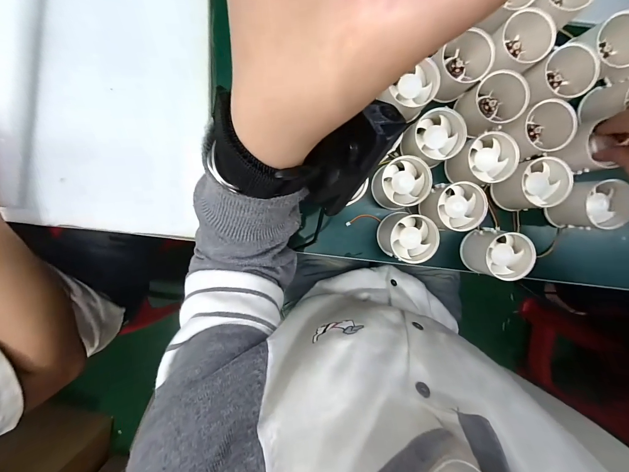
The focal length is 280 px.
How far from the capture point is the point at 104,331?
0.548m

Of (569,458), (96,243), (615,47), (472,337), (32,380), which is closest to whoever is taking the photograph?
(569,458)

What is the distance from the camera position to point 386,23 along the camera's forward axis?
0.080 meters

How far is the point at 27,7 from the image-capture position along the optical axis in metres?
0.301

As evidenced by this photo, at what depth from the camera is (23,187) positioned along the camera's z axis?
12.66 inches

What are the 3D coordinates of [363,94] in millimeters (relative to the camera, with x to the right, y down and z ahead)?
(17, -48, 95)

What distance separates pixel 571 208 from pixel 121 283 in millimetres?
738

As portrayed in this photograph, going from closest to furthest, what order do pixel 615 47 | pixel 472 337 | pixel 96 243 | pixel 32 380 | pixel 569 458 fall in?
pixel 569 458 < pixel 615 47 < pixel 32 380 < pixel 96 243 < pixel 472 337

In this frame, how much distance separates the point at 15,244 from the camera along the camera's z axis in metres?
0.314

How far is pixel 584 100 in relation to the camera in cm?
31.9

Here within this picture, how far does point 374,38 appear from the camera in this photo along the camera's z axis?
82mm

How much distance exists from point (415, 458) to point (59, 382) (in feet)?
1.447

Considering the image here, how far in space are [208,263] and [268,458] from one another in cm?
15.3

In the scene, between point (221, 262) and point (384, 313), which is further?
point (384, 313)

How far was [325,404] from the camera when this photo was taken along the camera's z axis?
8.07 inches

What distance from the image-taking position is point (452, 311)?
0.518 meters

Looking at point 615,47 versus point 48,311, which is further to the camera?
point 48,311

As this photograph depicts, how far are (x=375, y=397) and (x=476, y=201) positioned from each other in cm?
22.1

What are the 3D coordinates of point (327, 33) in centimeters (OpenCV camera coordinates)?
(0.4, -5.8, 8.1)

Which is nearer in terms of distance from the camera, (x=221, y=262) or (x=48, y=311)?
(x=221, y=262)

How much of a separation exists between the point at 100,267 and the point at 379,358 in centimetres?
54.2

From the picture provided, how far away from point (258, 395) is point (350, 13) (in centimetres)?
21.0

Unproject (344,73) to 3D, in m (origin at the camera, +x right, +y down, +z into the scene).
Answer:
(0.009, -0.051, 0.087)
